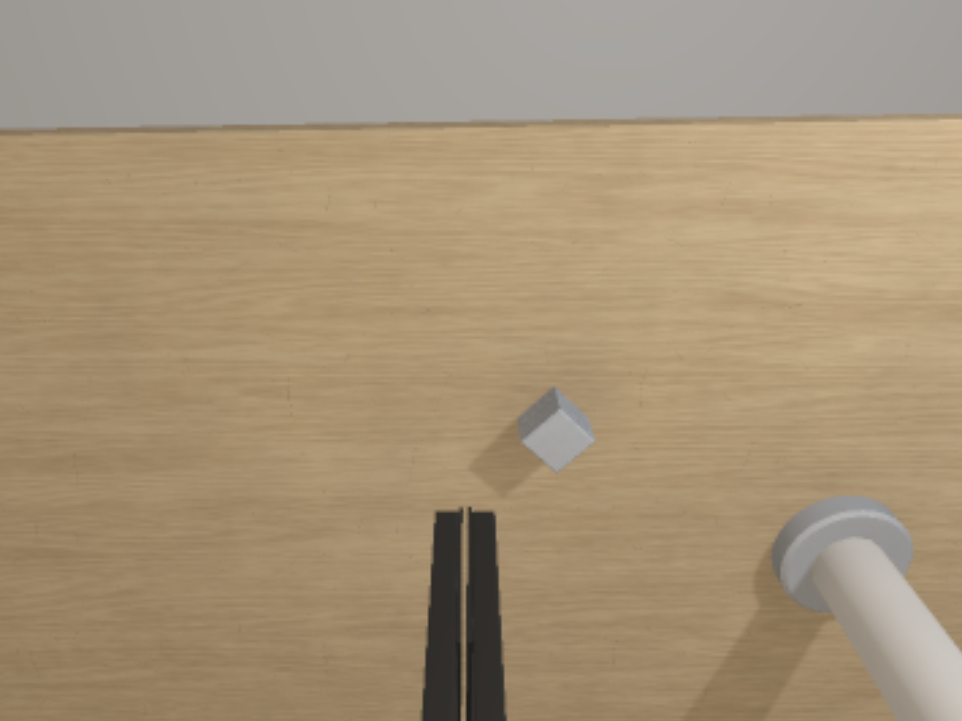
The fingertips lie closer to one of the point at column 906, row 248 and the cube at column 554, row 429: the cube at column 554, row 429.
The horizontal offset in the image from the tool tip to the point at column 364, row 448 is 0.067 m left.
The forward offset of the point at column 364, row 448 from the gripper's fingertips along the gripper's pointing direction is 0.303 m.
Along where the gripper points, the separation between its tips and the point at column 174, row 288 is 0.301 m.
